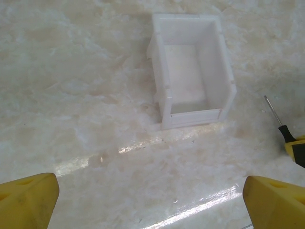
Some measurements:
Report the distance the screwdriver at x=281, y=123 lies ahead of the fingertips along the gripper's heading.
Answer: 29 centimetres or so.
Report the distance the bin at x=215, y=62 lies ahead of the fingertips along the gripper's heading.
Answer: 27 centimetres or so.
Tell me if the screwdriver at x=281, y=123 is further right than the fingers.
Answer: Yes
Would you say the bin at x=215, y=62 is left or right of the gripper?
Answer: The answer is right.
